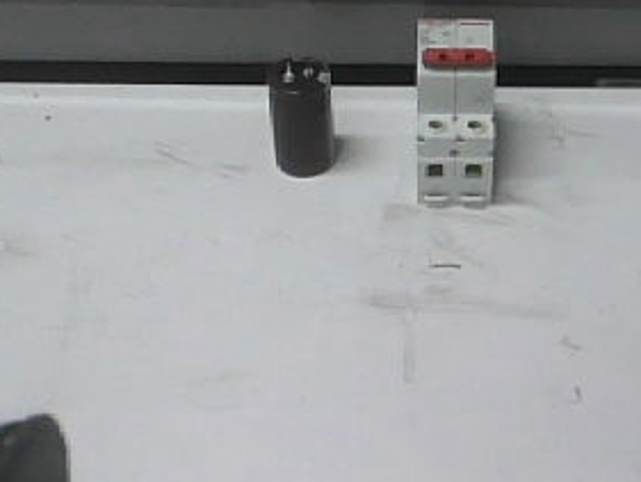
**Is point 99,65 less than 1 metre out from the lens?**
Yes

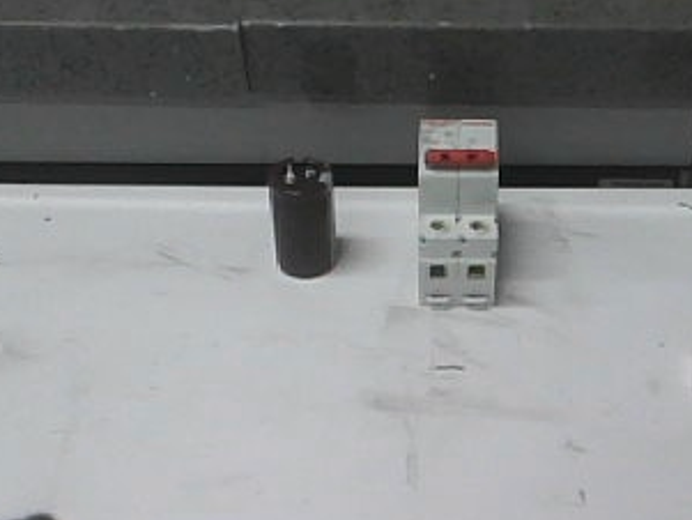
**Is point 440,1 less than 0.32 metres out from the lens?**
No

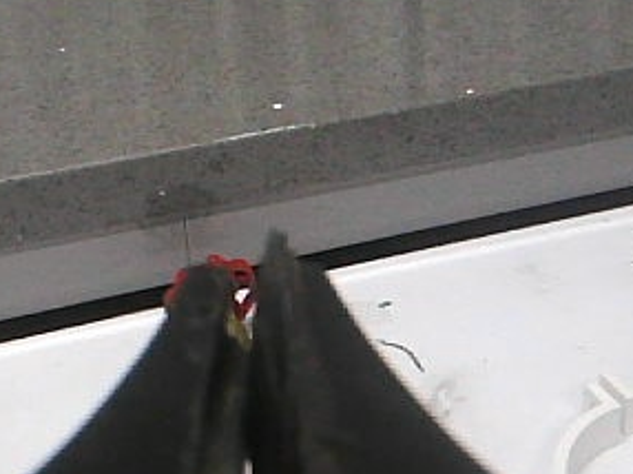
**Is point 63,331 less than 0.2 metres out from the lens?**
No

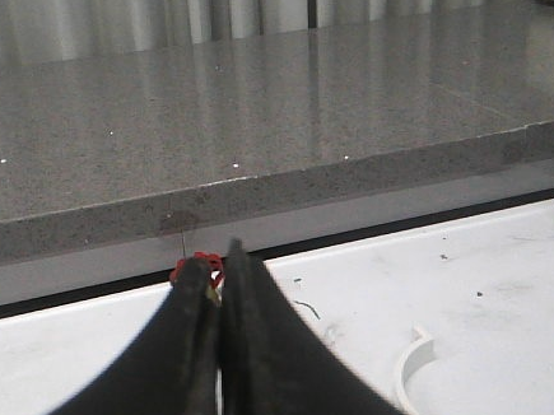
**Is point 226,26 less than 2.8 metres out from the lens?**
Yes

